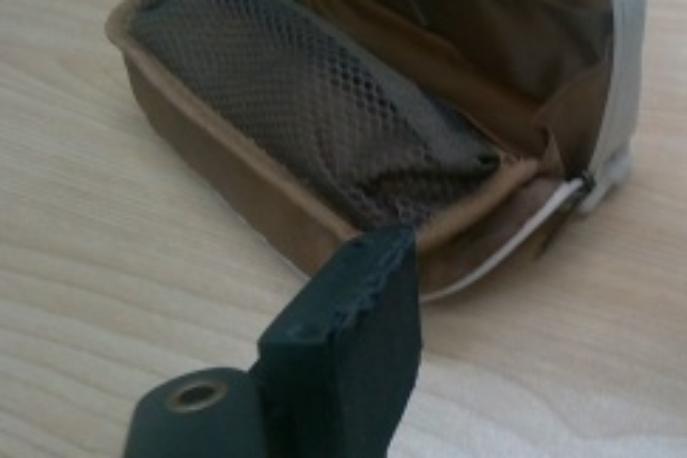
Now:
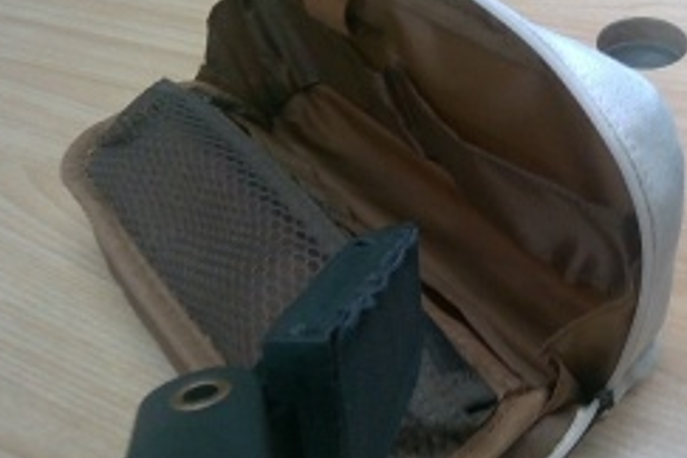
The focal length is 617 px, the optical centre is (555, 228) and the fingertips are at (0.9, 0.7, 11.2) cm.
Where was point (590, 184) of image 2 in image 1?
out of view
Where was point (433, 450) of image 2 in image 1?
[447, 194]
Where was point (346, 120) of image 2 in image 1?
[354, 11]
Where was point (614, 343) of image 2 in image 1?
[594, 124]
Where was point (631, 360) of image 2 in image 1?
[608, 151]
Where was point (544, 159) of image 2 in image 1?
out of view
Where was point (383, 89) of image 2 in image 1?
out of view
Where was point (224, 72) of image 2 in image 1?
out of view
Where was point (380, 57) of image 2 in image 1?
out of view
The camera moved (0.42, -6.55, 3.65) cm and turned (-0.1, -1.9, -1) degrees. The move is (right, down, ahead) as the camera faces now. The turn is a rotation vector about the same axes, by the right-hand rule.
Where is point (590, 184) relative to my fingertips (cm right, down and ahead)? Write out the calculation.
In image 1: out of view, so can't triangulate
Estimated depth ≈ 16.0 cm
Right of the camera = (x − centre x) × depth ÷ focal length = (590 − 555) × 16.0 ÷ 617 = 0.9 cm
Down from the camera = (y − centre y) × depth ÷ focal length = (184 − 228) × 16.0 ÷ 617 = -1.1 cm
Offset = (right, down, depth) − fingertips = (0.9, -1.1, 16.0) − (0.9, 0.7, 11.2) = (0.0, -1.8, 4.8) cm
Between the fingers? no
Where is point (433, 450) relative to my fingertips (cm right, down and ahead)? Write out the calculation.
In image 1: (447, 194)
Lens distortion: small
Without the rotation = (447, 194) rotated by (0.1, 1.9, 1) degrees = (469, 191)
Disparity in y = 191 − 450 = -259 px
Pixels from centre = 191 − 228 = -37 px
Depth = (focal length × move down − pixels from centre × move ahead) ÷ disparity = (617 × (-6.55) − (-37) × 3.65) ÷ (-259) = (-4041.35 − (-135.05)) ÷ (-259) = -3906.3 ÷ (-259) = 15.1 cm
Right of the camera = (x − centre x) × depth ÷ focal length = (433 − 555) × 15.1 ÷ 617 = -3.0 cm
Down from the camera = (y − centre y) × depth ÷ focal length = (450 − 228) × 15.1 ÷ 617 = 5.4 cm
Offset = (right, down, depth) − fingertips = (-3.0, 5.4, 15.1) − (0.9, 0.7, 11.2) = (-3.9, 4.7, 3.9) cm
Between the fingers? no
